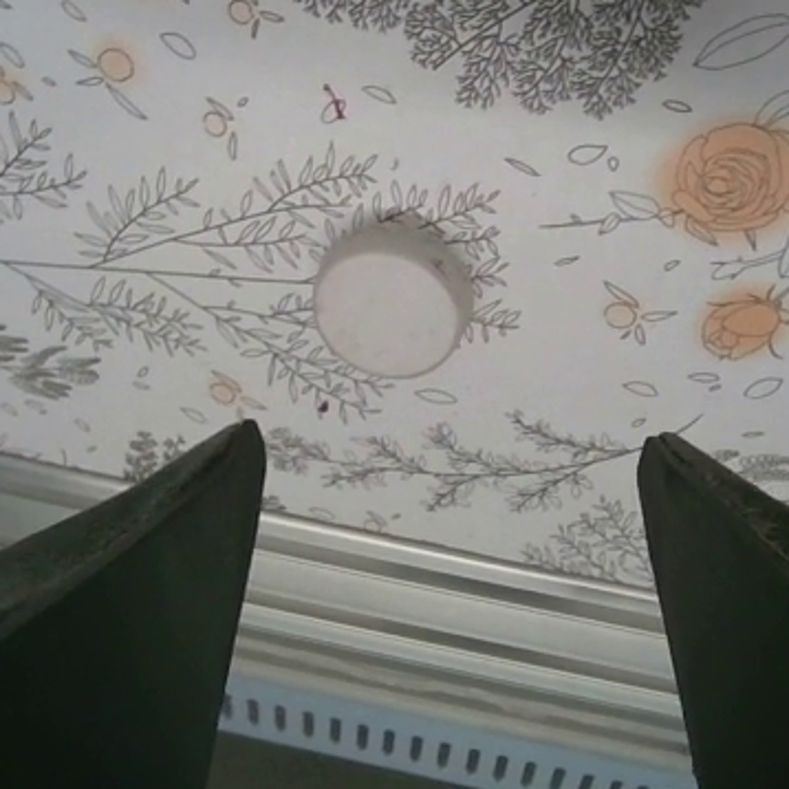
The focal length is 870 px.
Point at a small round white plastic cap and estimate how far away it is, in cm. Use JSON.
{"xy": [393, 300], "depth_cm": 21.3}
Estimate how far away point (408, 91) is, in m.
0.197
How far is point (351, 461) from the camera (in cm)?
26.2
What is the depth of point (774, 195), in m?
0.196
